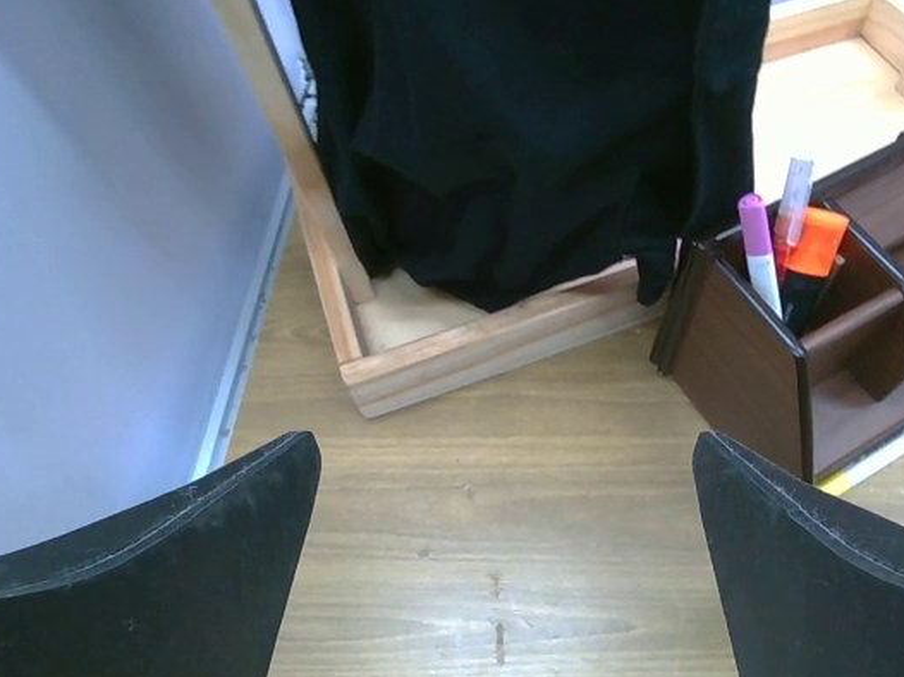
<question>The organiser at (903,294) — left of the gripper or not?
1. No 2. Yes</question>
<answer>1</answer>
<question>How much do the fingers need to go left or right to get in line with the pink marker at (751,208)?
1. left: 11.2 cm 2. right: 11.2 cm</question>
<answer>2</answer>
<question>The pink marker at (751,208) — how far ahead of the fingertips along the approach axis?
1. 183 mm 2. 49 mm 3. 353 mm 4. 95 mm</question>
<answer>1</answer>
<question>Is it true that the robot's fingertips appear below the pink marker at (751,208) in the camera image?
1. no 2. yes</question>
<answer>2</answer>
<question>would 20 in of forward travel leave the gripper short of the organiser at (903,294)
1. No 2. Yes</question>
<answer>1</answer>
